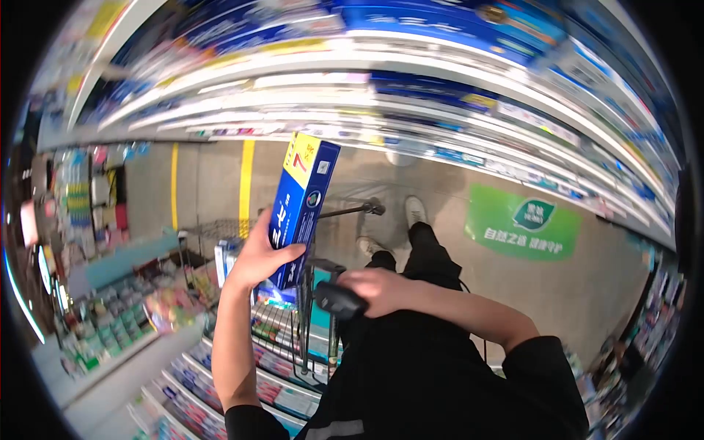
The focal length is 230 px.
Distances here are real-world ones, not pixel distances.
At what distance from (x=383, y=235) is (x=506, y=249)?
0.852m

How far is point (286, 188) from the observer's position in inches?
11.58

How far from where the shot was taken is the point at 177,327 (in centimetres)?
99.3

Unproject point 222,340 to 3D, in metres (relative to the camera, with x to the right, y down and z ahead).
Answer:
(-0.187, 0.175, 0.258)

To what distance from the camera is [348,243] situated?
145.6cm

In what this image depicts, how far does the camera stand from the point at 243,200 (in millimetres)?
1550

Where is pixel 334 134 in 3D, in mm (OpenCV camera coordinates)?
(-78, -413, 1012)

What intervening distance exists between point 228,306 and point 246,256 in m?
0.079

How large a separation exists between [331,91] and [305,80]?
0.210ft

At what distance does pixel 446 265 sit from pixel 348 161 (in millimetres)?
1006

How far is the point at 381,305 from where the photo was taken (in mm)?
354

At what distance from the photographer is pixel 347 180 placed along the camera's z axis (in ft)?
4.596

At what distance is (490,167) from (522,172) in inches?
7.09

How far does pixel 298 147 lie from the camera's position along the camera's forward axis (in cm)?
27.5

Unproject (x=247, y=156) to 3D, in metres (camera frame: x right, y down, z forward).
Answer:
(-0.739, -0.470, 1.458)

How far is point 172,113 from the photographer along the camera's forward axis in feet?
1.887

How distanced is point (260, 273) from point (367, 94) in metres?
0.394

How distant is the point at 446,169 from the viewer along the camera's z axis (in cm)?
119.5
